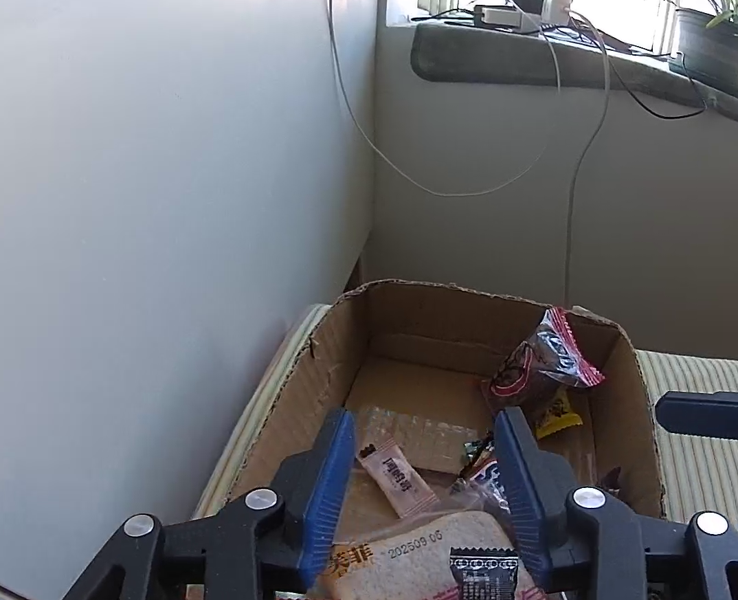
(1) Please report how much more distance separates the camera from pixel x=491, y=74 than from pixel x=194, y=545. I need it in cm.
Solution: 40.3cm
(2) Please report how much more distance separates the camera from pixel x=231, y=350 than from the pink sachet near x=399, y=475. I need it in cm.
Solution: 6.5cm
(3) does pixel x=411, y=260 exceed 100cm in distance from the camera
Reply YES or NO.
Solution: NO
(4) How much more remote from the camera is pixel x=380, y=388 than pixel x=124, y=245? I need it in cm.
Solution: 9.4cm
(5) Depth to pixel x=351, y=84, please. I need it in cm.
Solution: 42.9cm
(6) From pixel x=231, y=350, how far is the pink sachet near x=399, y=475? I need it in cm.
Solution: 13.9cm
